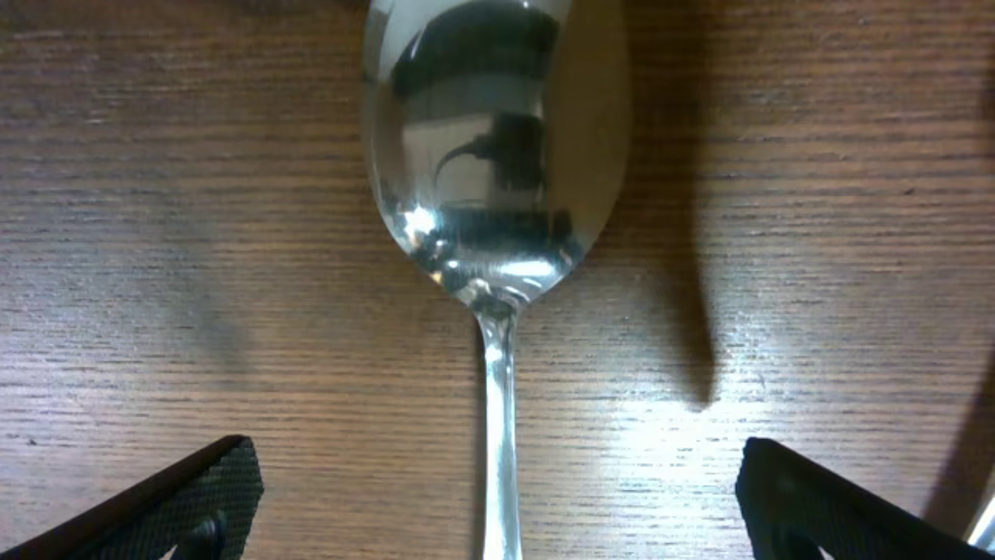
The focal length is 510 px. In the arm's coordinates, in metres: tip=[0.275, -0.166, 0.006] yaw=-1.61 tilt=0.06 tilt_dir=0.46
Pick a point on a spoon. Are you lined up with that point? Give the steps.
Spoon: at (495, 75)
Spot straight below the gripper: (494, 414)
Error right in the picture: about 0.000 m
Error up in the picture: about 0.068 m
Picture right, in the arm's axes = (cos(yaw), sin(yaw)) = (cos(-1.61), sin(-1.61)) = (-0.039, -0.999)
Picture up, in the arm's axes = (-sin(yaw), cos(yaw)) = (0.999, -0.039)
Move = error right * picture right + error up * picture up = 0.000 * (-0.039, -0.999) + 0.068 * (0.999, -0.039) = (0.068, -0.003) m
Target = tip + move = (0.275, -0.166) + (0.068, -0.003) = (0.343, -0.169) m
Distance to move = sqrt(0.068^2 + (-0.003)^2) = 0.068 m
Lined up (within 0.02 m)? 0.068 >= 0.02, so no
